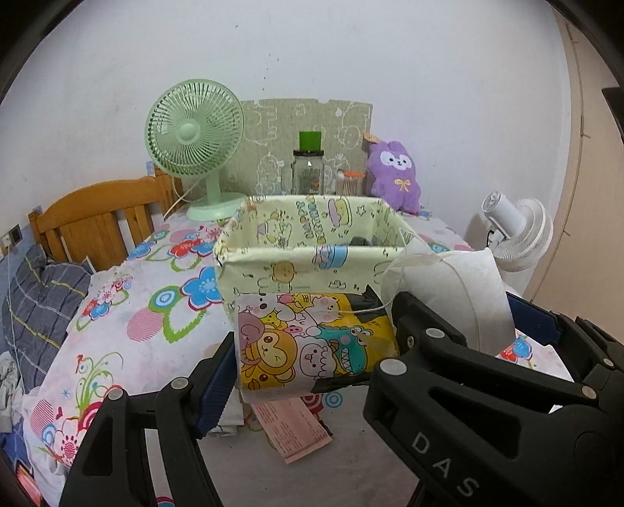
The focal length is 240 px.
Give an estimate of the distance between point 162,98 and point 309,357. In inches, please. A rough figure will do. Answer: 20
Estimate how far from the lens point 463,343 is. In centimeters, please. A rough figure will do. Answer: 7
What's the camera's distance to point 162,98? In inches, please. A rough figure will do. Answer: 12
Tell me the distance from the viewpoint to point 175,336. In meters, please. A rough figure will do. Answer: 0.23
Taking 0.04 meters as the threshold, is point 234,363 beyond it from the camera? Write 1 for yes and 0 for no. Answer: 1
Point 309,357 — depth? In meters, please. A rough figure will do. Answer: 0.09
